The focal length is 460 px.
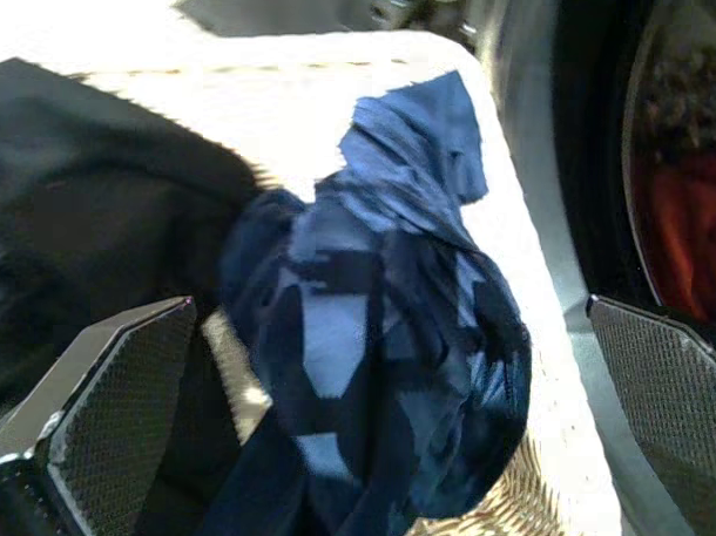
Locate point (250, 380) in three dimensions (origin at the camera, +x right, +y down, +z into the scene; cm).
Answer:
(-6.3, 6.6, 26.9)

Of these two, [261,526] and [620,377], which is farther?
[261,526]

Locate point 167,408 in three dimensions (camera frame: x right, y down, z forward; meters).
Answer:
(-0.037, 0.028, 0.089)

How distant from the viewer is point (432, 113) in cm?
25.9

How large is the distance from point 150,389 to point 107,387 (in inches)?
0.56

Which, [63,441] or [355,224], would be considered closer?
[63,441]

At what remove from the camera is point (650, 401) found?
85mm

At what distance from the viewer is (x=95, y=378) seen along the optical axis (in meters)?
0.07

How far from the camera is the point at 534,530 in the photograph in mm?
248

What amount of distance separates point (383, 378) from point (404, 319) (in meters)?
0.03

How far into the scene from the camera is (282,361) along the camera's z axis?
22.3 centimetres

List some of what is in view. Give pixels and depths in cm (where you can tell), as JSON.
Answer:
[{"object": "navy garment", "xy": [383, 339], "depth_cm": 22.9}, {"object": "orange-red garment", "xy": [689, 228]}]

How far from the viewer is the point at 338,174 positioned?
0.874 ft

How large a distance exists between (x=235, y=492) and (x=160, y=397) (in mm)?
183

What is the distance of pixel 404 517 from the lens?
0.22 m

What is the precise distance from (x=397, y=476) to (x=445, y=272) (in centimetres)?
10.5

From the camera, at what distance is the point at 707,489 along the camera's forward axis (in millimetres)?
75

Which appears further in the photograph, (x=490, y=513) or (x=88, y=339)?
(x=490, y=513)
